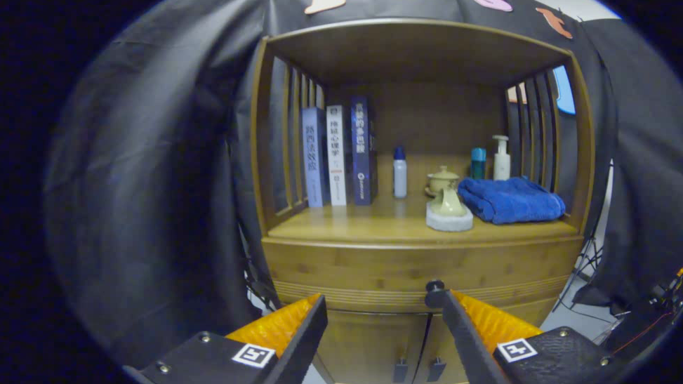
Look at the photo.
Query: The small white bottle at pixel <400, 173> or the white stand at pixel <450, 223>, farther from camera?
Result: The small white bottle
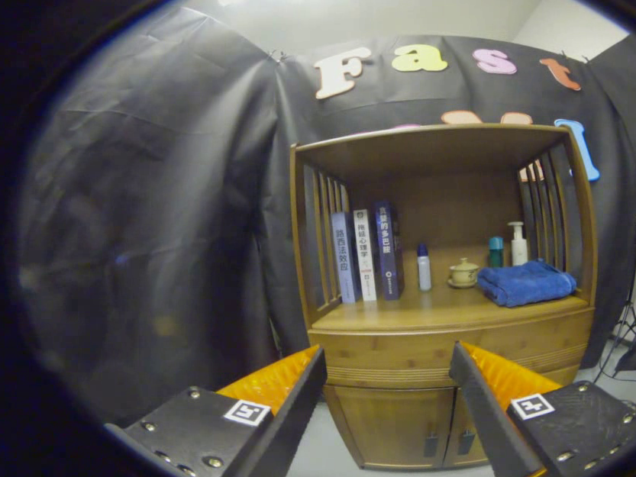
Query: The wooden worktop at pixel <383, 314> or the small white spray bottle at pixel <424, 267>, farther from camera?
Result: The small white spray bottle
